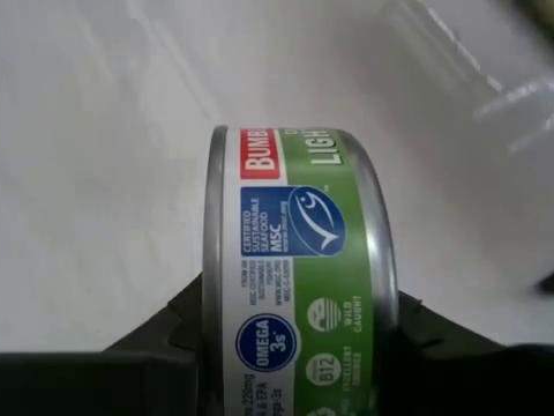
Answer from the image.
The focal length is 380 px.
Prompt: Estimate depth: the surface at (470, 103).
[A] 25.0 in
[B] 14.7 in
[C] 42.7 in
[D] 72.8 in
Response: B

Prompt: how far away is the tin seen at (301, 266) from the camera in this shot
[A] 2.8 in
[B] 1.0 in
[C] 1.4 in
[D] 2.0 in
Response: A

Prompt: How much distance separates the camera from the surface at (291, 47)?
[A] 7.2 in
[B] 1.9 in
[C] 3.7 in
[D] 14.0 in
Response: D

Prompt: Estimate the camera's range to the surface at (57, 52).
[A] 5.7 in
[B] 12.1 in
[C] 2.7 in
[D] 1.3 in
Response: B

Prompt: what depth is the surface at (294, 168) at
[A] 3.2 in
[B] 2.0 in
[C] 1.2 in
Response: A

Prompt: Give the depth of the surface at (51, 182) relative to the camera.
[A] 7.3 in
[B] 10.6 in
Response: B

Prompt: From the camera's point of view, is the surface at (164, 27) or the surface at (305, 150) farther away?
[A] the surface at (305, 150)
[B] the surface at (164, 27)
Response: B

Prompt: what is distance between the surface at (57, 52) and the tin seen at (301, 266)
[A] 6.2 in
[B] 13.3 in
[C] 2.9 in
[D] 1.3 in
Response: B

